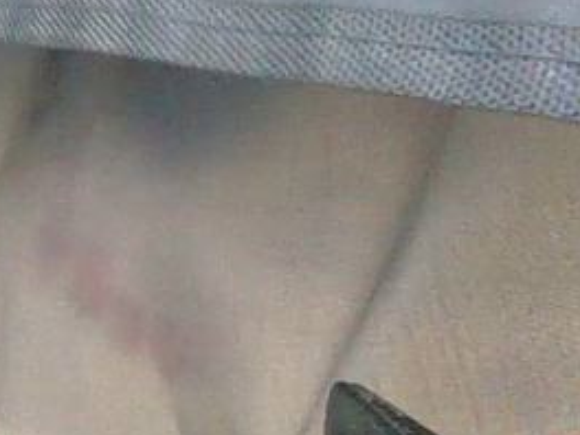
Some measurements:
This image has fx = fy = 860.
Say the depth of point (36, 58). 14 in
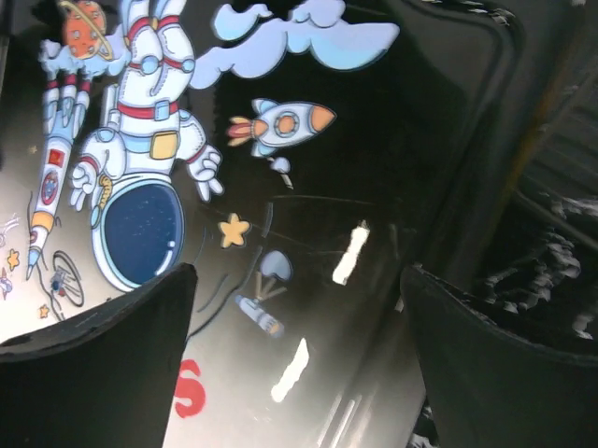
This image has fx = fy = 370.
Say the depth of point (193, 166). 8 in
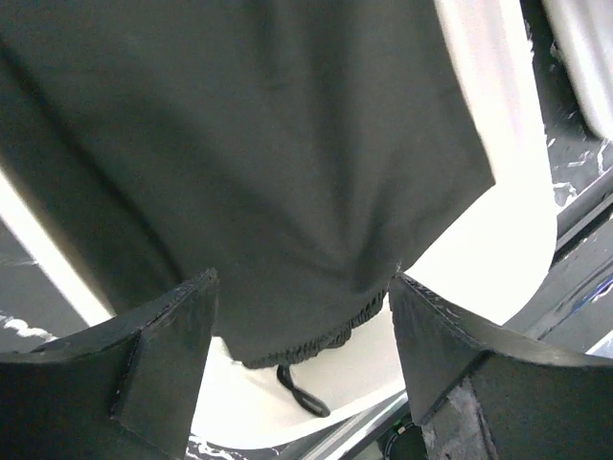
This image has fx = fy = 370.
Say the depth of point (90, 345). 3 in
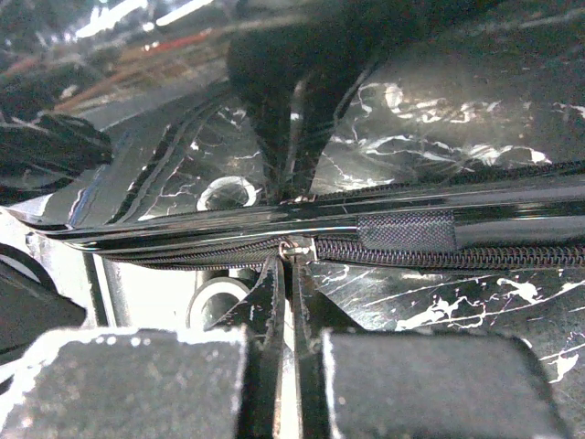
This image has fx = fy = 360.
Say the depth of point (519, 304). 8 in
